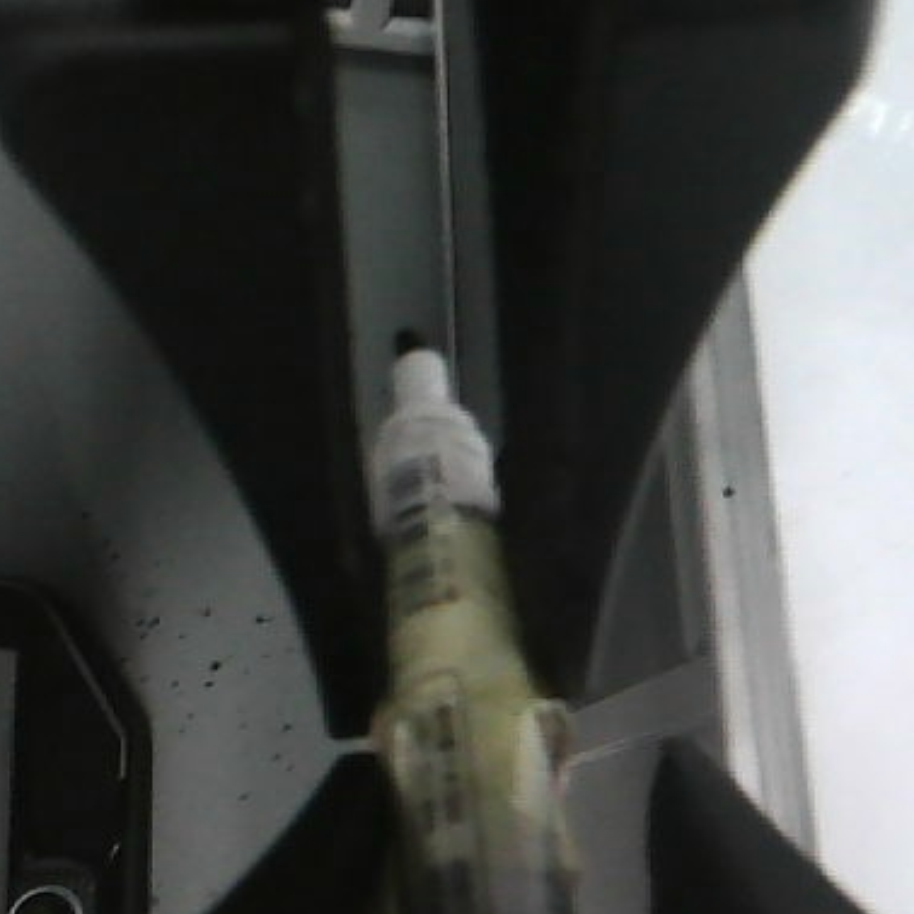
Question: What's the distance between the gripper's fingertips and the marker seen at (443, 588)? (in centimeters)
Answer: about 2.7 cm

